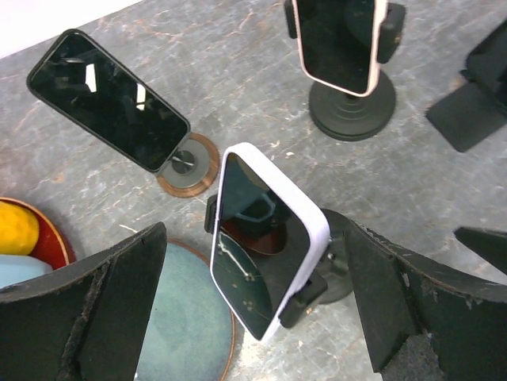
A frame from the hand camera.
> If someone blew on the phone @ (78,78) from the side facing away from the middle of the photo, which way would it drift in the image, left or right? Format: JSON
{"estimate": "right"}
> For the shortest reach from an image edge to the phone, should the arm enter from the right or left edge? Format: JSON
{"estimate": "left"}
